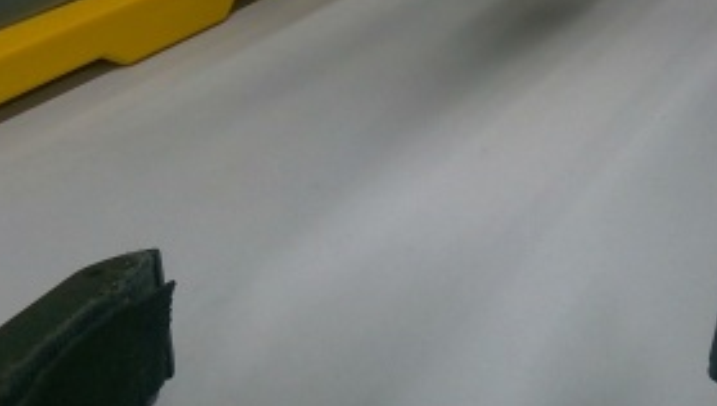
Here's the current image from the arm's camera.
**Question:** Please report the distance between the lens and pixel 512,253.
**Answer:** About 16.8 cm from the camera.

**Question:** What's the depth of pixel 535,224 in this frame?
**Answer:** 17.5 cm, roughly.

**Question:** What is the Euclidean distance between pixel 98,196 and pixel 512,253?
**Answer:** That's roughly 13.4 cm.

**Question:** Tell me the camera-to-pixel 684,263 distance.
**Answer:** Close to 16.4 cm.

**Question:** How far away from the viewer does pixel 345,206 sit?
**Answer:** Somewhere near 18.2 cm.

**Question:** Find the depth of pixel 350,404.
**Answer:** I'd estimate 13.7 cm.

